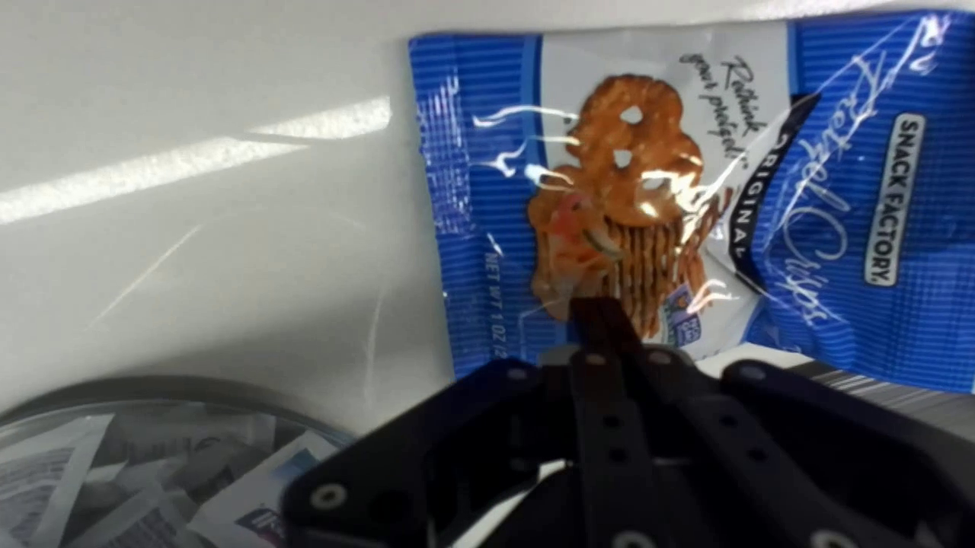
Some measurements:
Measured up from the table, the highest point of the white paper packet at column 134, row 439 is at 3.4 cm.
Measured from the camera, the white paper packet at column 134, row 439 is 17.8 cm away.
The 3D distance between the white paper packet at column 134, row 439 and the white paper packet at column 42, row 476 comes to 2.4 cm.
